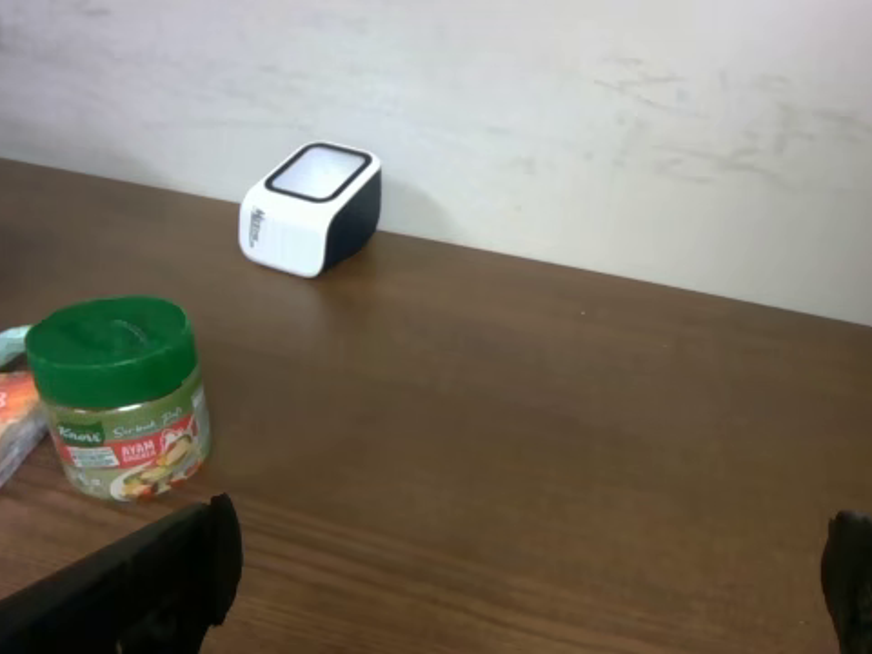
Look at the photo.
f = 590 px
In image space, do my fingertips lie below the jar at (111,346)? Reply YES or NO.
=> YES
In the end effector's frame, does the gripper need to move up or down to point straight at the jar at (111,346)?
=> down
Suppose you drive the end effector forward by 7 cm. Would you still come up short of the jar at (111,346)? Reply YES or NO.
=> YES
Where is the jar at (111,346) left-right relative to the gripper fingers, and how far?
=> 18.6 cm left
